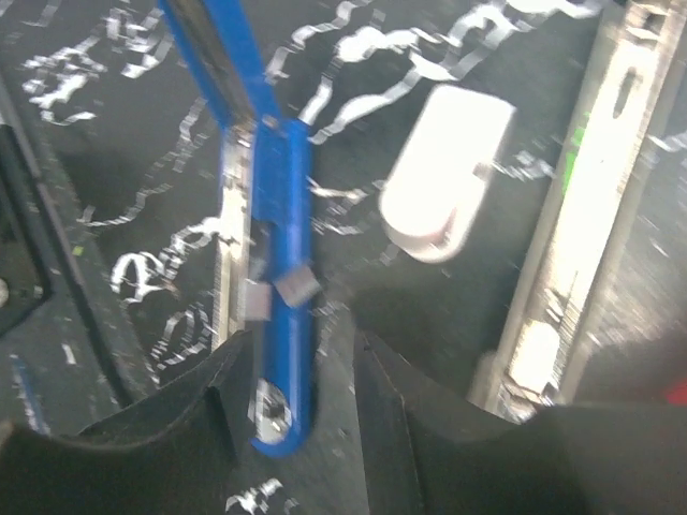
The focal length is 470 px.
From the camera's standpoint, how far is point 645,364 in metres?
0.173

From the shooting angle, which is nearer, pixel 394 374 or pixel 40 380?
pixel 394 374

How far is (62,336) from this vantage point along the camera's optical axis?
0.903 feet

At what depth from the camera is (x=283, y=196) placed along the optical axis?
0.203m

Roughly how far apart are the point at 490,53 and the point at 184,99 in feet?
0.503

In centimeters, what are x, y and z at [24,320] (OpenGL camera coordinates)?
(-20.7, -4.1, -28.4)

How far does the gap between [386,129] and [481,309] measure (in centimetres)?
8.7

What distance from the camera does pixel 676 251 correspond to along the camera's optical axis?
0.171 m

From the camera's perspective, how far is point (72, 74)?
27.2 cm

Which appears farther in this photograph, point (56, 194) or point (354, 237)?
point (56, 194)

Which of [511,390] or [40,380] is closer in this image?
[511,390]

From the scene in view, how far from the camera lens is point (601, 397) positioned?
17.8 centimetres

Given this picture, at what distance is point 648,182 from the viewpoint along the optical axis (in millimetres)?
174

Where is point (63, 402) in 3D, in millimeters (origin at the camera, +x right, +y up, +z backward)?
(-173, -90, -273)

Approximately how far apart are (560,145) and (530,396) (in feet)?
0.311

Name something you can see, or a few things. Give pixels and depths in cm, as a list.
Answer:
- open silver rail (583, 204): 16.2 cm

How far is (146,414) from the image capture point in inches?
2.90

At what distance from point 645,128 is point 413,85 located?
0.290 feet
